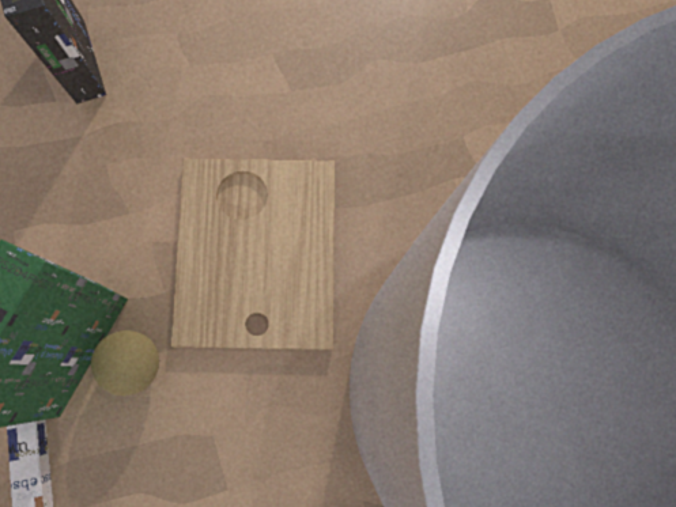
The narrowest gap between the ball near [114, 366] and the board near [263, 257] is 0.9 centimetres.
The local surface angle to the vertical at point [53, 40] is 0°.
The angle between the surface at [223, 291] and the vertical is 90°.
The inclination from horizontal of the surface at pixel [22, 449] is 0°.
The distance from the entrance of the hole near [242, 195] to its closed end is 0.5 centimetres.
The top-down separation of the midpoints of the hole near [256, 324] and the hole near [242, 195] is 8.8 centimetres.
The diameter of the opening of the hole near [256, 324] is 1.5 centimetres.
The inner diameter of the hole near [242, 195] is 3.5 centimetres.
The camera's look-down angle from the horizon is 76°.
